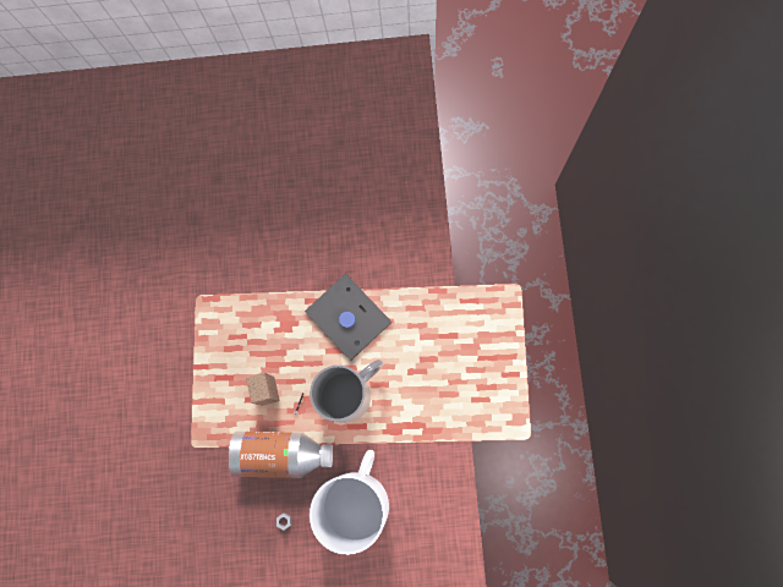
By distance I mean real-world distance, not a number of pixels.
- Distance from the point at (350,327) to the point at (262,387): 6.1 in
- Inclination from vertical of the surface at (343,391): 90°
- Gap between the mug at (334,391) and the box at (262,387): 2.3 in
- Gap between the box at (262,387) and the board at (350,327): 3.8 in
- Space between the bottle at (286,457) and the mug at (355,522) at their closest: 0.6 in
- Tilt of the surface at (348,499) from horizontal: 0°
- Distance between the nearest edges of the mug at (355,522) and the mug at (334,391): 1.8 in
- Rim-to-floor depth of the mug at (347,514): 4.2 in
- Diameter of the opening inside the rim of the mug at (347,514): 3.5 in
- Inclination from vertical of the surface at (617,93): 0°
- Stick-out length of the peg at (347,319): 0.3 in
